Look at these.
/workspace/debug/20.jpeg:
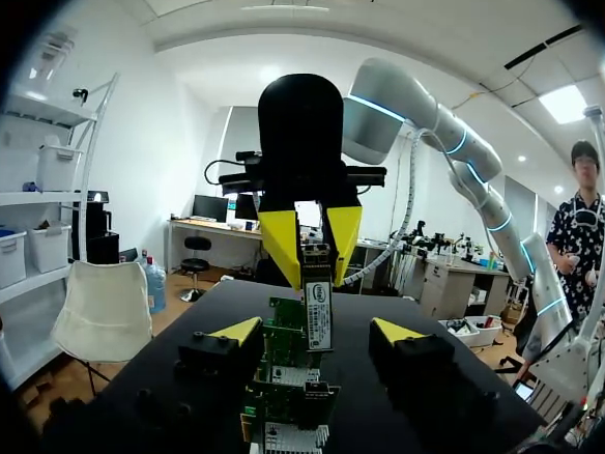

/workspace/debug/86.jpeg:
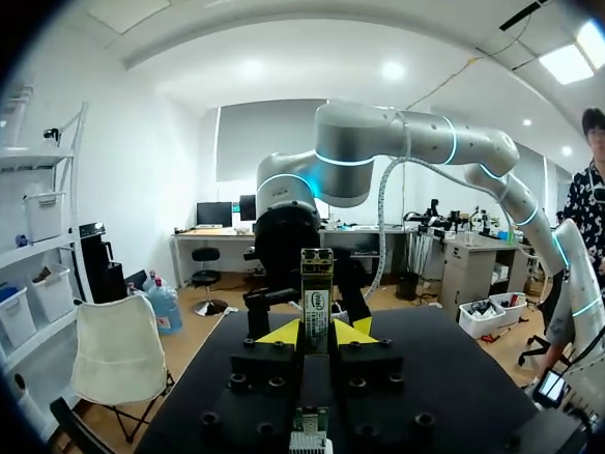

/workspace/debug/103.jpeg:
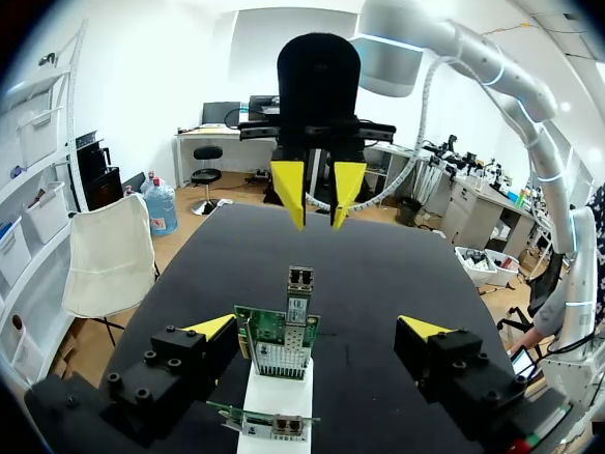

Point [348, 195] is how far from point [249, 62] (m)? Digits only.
3.17
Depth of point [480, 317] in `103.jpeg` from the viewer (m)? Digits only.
0.31
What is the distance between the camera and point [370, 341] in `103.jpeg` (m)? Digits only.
0.28
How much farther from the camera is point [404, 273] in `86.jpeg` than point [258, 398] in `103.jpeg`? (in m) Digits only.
2.06
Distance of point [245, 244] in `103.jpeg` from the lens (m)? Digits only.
0.47
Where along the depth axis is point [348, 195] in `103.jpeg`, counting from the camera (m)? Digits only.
0.12
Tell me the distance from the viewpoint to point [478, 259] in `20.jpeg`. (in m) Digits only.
2.23
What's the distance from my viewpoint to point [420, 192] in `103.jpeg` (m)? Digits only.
2.35
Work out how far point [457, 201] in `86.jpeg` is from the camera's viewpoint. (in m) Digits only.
2.61
